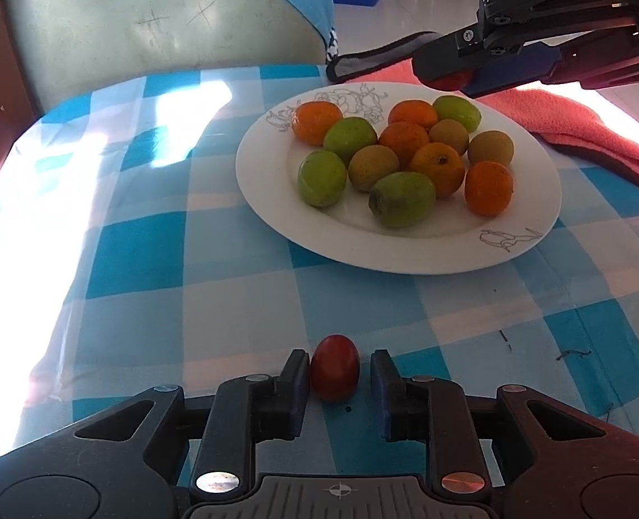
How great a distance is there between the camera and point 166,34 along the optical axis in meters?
0.340

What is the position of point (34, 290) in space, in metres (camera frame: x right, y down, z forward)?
(-0.168, 0.018, 0.205)

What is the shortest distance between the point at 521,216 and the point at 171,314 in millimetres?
192

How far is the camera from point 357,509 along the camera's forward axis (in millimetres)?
54

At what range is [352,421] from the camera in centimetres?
15.8

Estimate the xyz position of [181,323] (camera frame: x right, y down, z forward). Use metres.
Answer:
(-0.065, 0.030, 0.189)

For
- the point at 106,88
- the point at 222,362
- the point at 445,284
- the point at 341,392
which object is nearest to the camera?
the point at 341,392

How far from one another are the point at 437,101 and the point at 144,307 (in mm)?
233

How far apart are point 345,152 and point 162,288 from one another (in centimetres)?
12.9

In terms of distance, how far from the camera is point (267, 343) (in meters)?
0.182

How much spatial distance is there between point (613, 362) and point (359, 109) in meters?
0.245

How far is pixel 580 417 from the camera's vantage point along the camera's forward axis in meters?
0.074

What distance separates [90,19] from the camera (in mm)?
308

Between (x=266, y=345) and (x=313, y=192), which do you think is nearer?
(x=266, y=345)

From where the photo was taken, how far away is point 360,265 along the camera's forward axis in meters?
0.188

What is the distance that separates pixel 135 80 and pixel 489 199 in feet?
1.120

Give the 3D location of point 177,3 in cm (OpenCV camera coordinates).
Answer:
(-13.4, -23.5, 31.8)

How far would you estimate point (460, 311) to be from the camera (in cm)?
18.8

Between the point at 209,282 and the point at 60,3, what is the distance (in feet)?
1.079

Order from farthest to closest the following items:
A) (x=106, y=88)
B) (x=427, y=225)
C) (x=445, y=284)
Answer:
(x=106, y=88) > (x=427, y=225) > (x=445, y=284)

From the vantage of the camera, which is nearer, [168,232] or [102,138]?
[168,232]

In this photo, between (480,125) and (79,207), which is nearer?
(79,207)

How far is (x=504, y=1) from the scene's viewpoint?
0.107m
